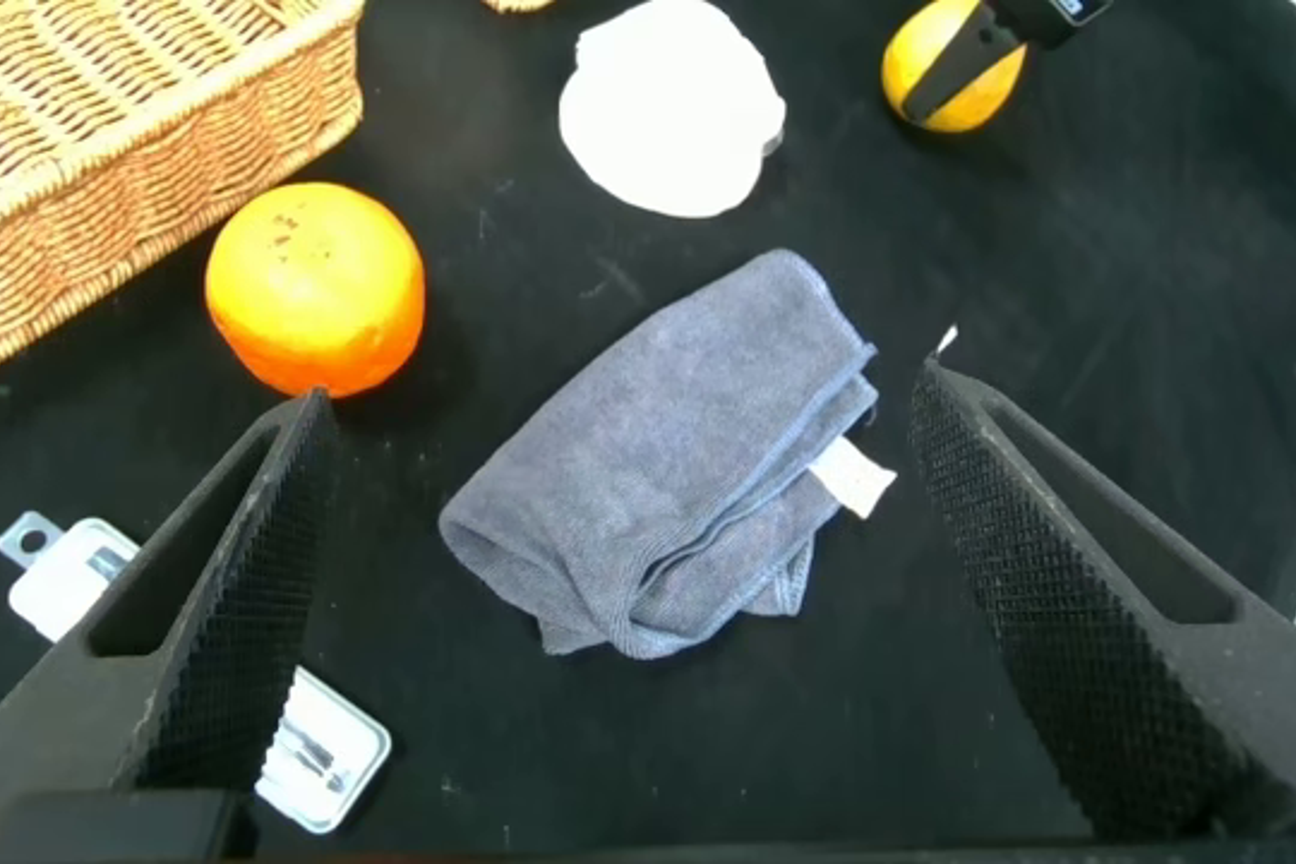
A grasp on the towel requires a jaw opening of about 120 mm.
